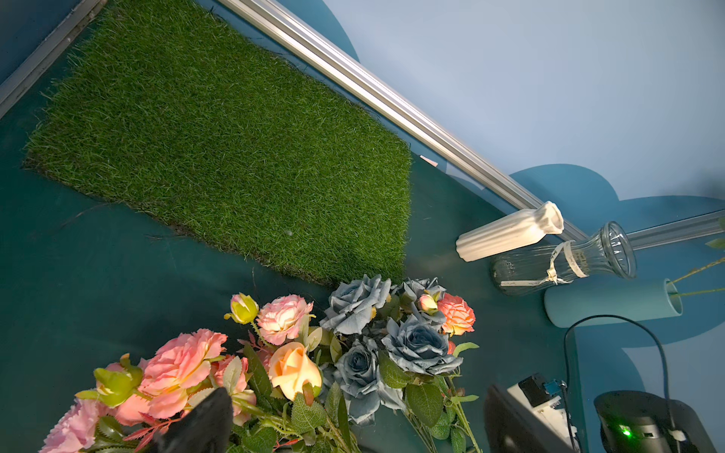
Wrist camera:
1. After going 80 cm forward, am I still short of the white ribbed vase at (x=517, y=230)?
no
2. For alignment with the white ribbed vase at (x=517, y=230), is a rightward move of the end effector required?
yes
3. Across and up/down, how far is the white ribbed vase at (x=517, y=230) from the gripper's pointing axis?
right: 27.1 cm, then down: 8.4 cm
